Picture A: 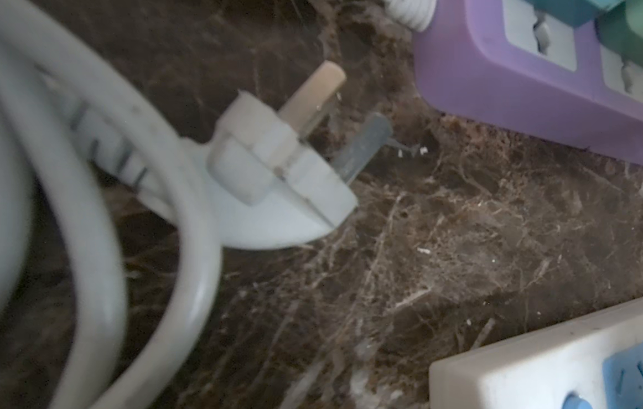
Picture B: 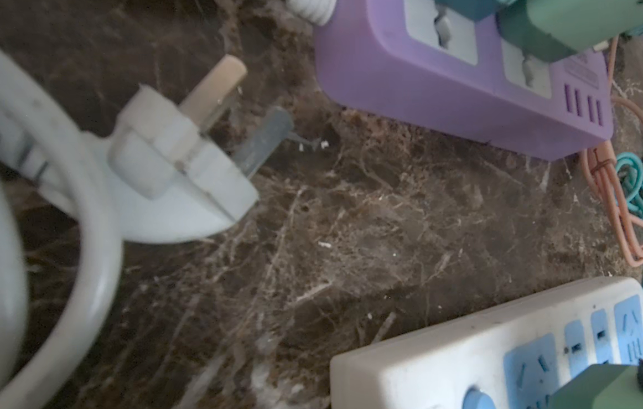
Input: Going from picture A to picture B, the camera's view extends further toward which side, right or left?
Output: Right
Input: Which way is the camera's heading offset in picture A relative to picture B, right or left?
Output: Left
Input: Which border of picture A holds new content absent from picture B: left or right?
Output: Left
